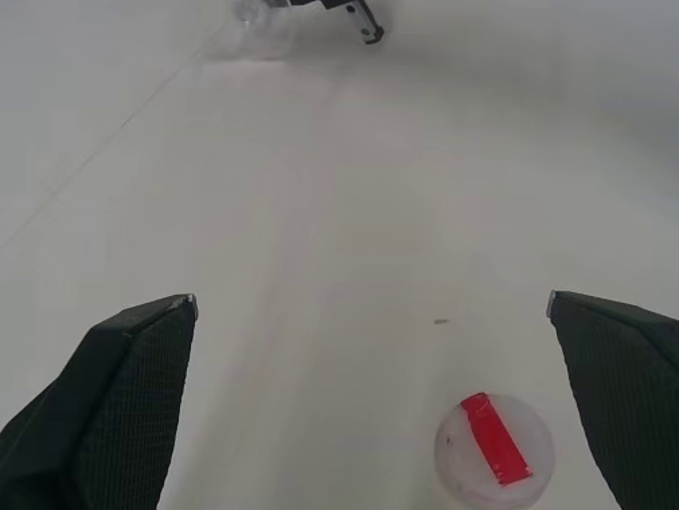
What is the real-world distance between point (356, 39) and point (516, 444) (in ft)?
1.039

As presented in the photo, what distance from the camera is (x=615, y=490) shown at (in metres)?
0.079

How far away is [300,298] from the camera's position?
25.3 cm

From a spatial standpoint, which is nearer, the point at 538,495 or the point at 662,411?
the point at 662,411

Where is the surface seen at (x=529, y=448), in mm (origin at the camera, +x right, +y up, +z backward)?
(71, -73, -197)

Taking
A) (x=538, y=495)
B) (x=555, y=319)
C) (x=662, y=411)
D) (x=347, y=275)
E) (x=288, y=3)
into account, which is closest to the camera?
(x=662, y=411)

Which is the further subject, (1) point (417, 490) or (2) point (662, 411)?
(1) point (417, 490)

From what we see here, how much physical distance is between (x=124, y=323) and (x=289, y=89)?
1.035 feet

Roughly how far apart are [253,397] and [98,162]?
0.194 meters

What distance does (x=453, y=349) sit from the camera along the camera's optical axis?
230 millimetres

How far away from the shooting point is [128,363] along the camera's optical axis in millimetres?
70

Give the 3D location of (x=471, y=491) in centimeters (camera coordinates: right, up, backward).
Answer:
(4.8, -8.6, -19.1)

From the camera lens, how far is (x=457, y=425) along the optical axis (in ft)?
0.674

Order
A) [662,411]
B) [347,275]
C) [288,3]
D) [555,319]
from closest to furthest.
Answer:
[662,411] < [555,319] < [347,275] < [288,3]

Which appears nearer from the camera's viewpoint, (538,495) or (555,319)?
(555,319)

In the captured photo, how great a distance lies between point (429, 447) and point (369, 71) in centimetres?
26.9

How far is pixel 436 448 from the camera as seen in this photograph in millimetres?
203

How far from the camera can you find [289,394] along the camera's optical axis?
22.0 centimetres

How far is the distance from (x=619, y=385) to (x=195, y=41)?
41.7 cm

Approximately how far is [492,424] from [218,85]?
292mm

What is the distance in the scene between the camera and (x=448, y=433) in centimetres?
20.4

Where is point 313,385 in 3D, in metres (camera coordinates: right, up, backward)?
(-0.011, -0.055, -0.222)

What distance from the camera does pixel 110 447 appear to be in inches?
2.53
